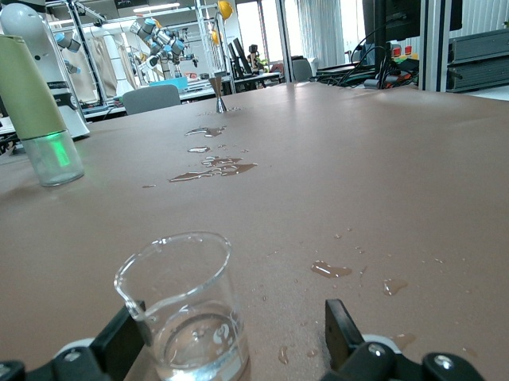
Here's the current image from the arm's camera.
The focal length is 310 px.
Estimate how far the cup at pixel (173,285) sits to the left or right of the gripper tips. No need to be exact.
Roughly 3 centimeters to the left for the cup at pixel (173,285).
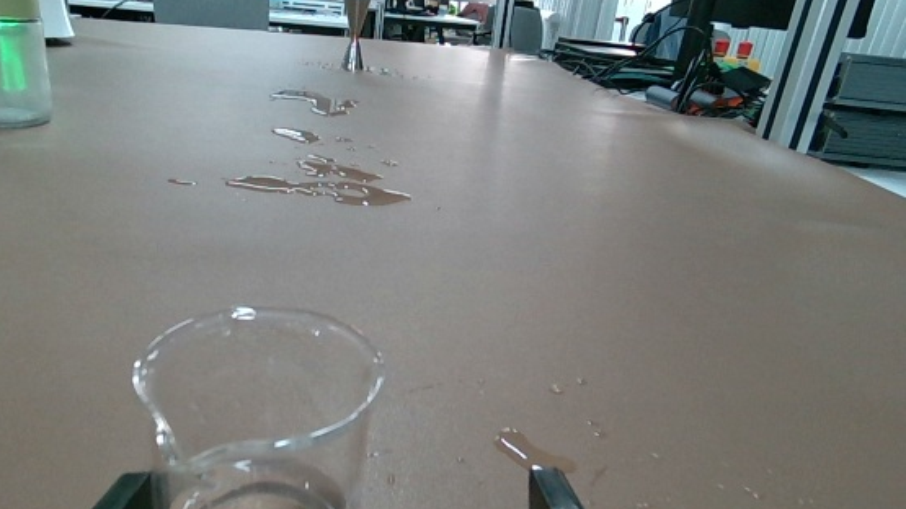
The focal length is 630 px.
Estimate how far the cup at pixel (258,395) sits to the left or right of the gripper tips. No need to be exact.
Roughly 2 centimeters to the left for the cup at pixel (258,395).
